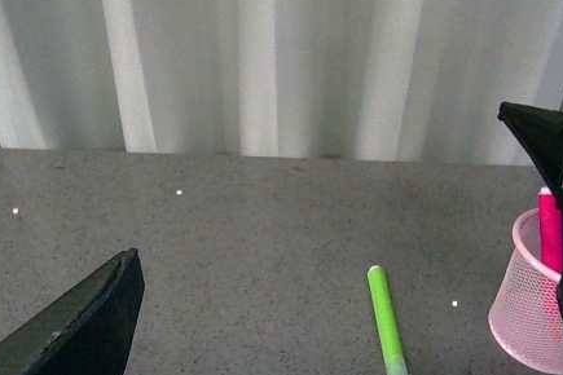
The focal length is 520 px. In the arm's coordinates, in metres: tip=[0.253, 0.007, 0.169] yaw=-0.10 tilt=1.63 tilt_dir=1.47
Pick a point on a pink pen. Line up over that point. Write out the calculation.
Pink pen: at (553, 259)
Spot straight below the gripper: below the image
Error right in the image ≈ 0.171 m
Error up in the image ≈ 0.205 m
Image right, in the arm's axes = (cos(yaw), sin(yaw)) = (cos(-0.10), sin(-0.10)) = (0.995, -0.100)
Image up, in the arm's axes = (-sin(yaw), cos(yaw)) = (0.100, 0.995)
Move = error right × image right + error up × image up = 0.171 × (0.995, -0.100) + 0.205 × (0.100, 0.995) = (0.191, 0.187) m
Target = tip + move = (0.253, 0.007) + (0.191, 0.187) = (0.444, 0.194) m
Distance to move = √(0.191² + 0.187²) = 0.267 m
Lined up before moving (within 0.02 m)? 0.267 ≥ 0.02, so no
